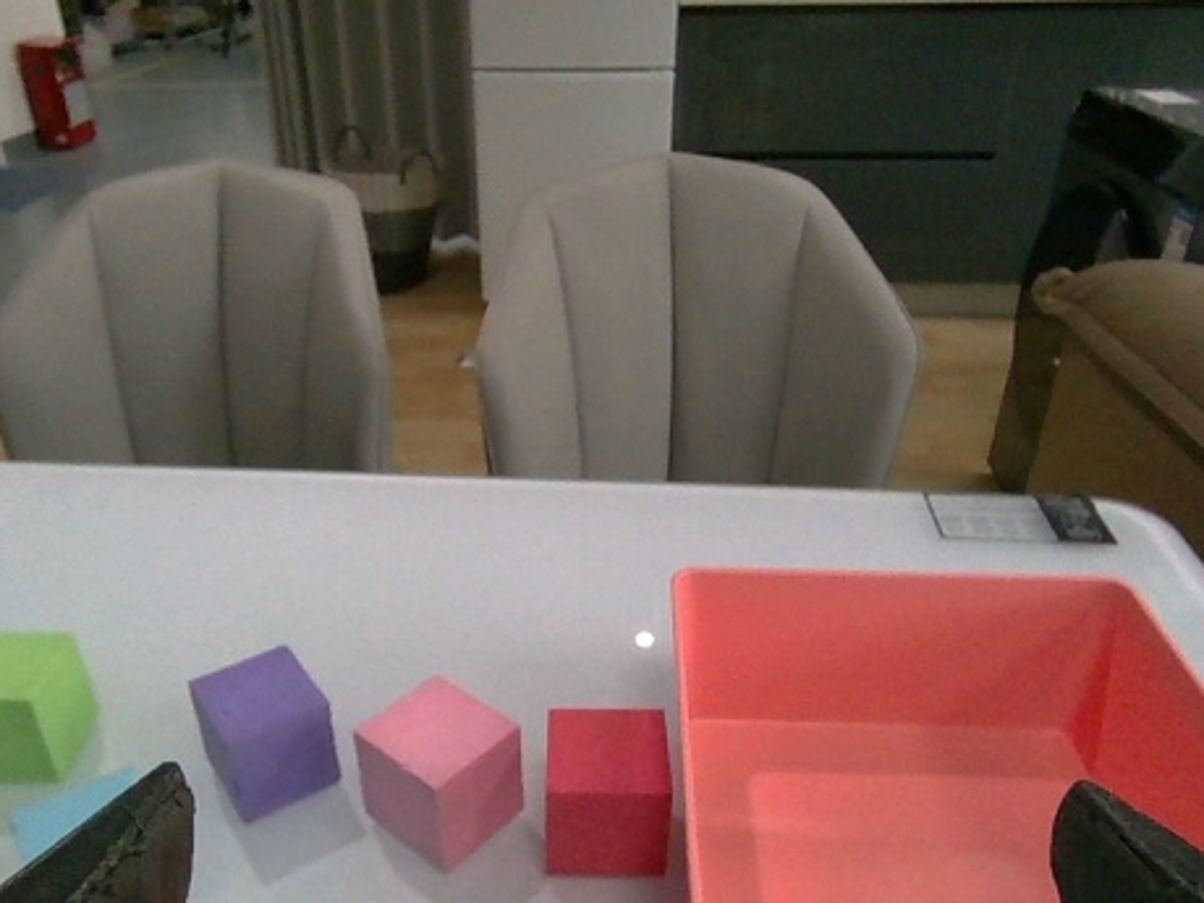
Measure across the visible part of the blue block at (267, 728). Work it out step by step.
Real size ≈ 8.1 cm
Edges: (242, 663), (296, 799)
Size in the image = √((296 - 242)² + (799 - 663)²) = 146 px
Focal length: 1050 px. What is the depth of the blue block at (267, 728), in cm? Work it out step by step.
Distance = focal length · real size / size in the image = 1050 · 8.1 / 146 = 58.3 cm
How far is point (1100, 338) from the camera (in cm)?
153.3
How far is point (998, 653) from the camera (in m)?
0.589
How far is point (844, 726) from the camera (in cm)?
62.2
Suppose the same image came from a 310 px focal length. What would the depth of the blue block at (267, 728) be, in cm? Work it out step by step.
Distance = focal length · real size / size in the image = 310 · 8.1 / 146 = 17.2 cm
